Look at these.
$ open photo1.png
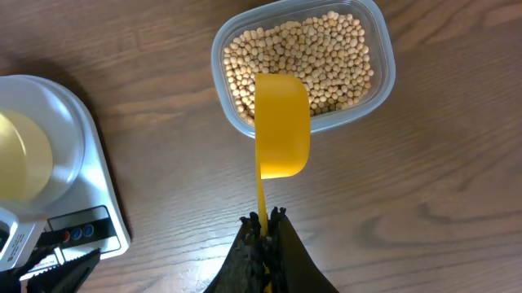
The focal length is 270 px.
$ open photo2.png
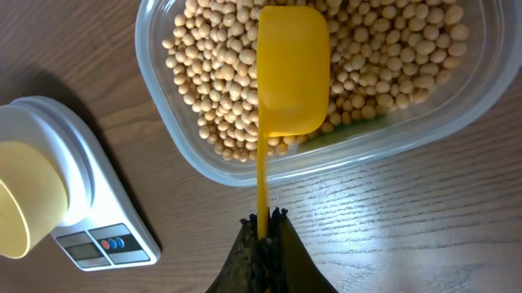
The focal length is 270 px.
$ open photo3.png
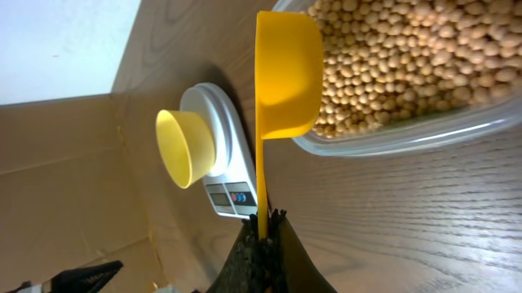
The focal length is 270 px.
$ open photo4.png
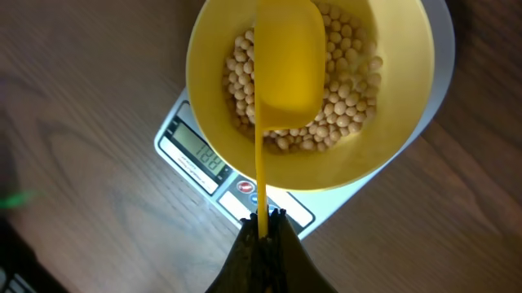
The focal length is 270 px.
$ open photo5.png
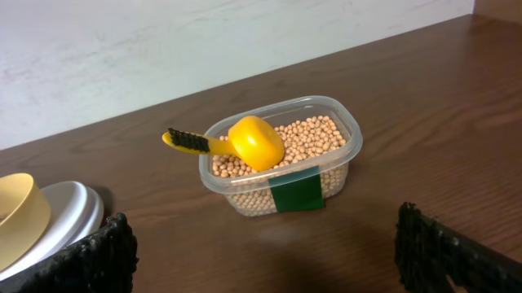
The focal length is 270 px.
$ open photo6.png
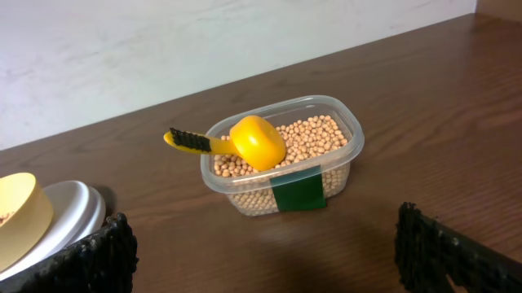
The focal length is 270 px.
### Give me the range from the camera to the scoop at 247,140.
around 26 cm

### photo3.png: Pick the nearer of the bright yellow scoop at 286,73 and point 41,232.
the bright yellow scoop at 286,73

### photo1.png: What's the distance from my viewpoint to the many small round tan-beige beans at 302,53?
around 25 cm

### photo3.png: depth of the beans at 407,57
around 15 cm

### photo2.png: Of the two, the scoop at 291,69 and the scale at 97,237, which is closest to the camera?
the scoop

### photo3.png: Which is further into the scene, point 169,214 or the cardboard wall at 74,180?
the cardboard wall at 74,180

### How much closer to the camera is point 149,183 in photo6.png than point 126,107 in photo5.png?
21 cm

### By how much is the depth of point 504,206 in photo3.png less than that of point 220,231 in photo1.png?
14 cm

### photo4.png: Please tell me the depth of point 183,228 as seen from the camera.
around 27 cm

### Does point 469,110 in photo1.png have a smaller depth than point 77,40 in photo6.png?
yes

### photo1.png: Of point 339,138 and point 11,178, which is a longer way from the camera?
point 339,138

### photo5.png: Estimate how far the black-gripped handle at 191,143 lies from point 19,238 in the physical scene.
around 21 cm

